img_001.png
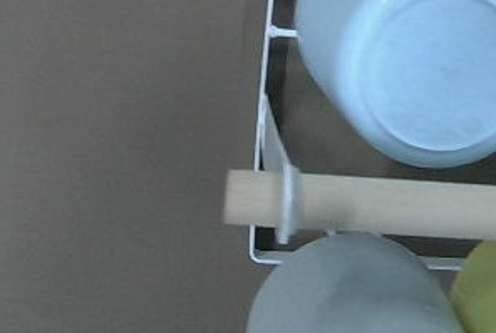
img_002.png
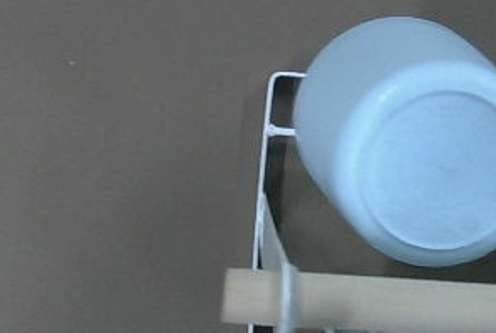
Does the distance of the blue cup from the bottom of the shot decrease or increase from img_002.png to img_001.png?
Increase.
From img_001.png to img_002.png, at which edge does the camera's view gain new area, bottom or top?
Top.
